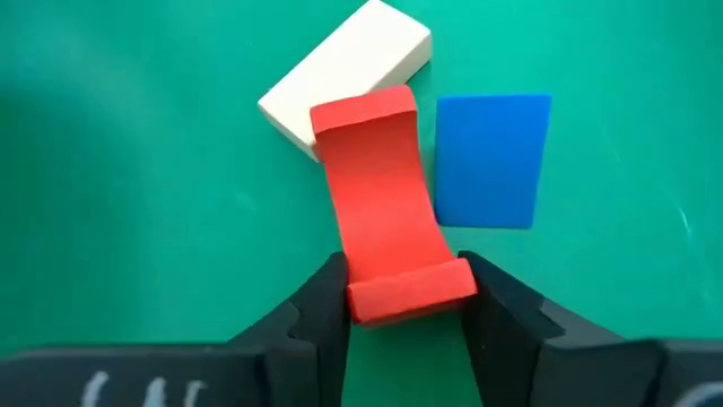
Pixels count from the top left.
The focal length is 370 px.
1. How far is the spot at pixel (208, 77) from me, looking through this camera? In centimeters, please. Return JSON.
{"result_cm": 15.7}
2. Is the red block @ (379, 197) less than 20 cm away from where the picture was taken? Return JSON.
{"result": true}
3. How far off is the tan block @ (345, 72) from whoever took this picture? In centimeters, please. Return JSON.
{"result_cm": 12.8}
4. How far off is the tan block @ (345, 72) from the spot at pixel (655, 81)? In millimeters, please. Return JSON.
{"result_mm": 107}
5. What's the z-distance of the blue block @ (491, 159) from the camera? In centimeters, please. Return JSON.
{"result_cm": 11.2}
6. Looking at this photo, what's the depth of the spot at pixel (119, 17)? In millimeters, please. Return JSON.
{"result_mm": 178}
